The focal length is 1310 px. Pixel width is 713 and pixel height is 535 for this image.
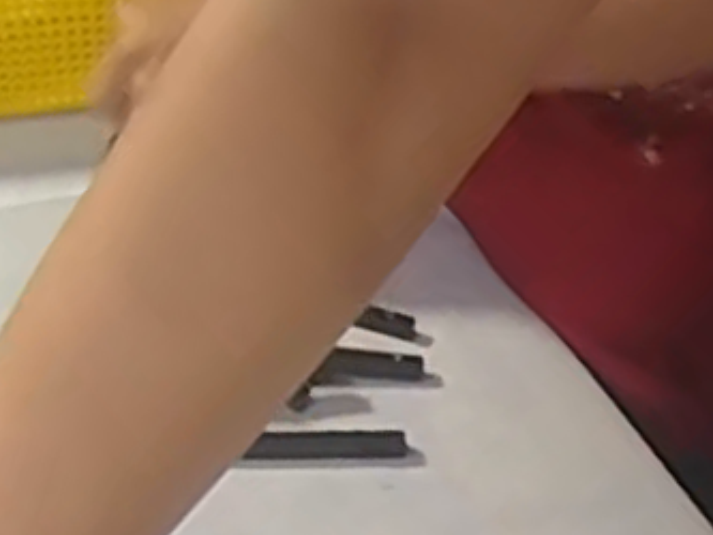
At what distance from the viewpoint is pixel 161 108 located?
29.3cm

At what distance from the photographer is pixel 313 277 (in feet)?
1.013

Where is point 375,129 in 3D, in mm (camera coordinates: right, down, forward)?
(4, -32, 302)

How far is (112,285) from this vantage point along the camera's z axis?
11.54 inches

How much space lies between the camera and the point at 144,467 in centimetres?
29.9

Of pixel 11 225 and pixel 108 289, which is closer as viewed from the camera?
pixel 108 289

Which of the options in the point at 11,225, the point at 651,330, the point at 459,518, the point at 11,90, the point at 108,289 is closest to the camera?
the point at 108,289

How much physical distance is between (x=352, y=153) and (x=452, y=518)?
0.225 metres

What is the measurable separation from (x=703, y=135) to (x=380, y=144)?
0.241 m

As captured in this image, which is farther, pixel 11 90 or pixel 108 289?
pixel 11 90

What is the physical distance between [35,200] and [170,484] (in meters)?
0.346

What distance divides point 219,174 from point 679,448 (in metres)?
0.321

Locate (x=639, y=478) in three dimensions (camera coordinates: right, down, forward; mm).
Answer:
(104, 78, 505)

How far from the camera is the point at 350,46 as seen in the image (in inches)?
11.53

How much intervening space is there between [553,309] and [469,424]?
61 mm

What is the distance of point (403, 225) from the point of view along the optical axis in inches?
12.52

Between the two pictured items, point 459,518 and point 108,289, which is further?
point 459,518

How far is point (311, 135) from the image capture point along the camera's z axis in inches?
11.75

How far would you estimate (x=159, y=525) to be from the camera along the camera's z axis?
0.306m

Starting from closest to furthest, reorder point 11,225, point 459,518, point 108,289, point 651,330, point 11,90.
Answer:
point 108,289 < point 459,518 < point 651,330 < point 11,225 < point 11,90

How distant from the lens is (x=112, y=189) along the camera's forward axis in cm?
29.4

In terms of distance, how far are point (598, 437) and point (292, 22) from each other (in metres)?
0.281

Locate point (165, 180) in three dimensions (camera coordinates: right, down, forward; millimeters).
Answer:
(-43, -19, 291)
